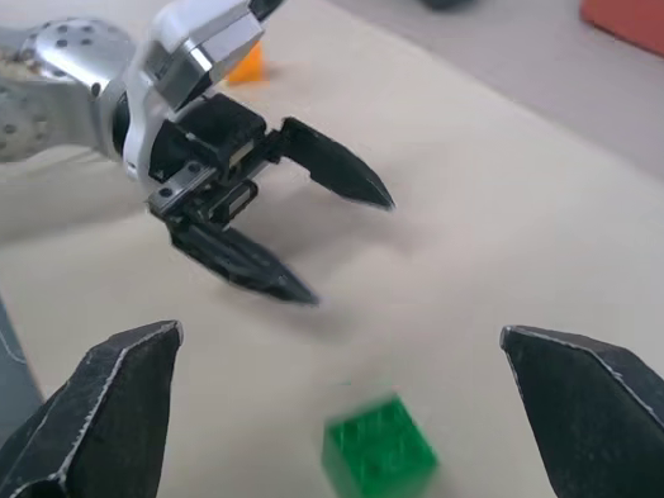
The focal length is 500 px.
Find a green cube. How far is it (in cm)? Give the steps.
Location: (379, 461)
Edges: (332, 481), (423, 436)
Size in pixels = √((423 - 332)² + (481 - 436)²) = 102 px
Physical size ≈ 3.9 cm
Distance = focal length · physical size / size in pixels = 500 · 3.9 / 102 = 19.1 cm
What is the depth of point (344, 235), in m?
0.291
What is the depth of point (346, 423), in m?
0.196
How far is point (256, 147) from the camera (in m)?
0.263
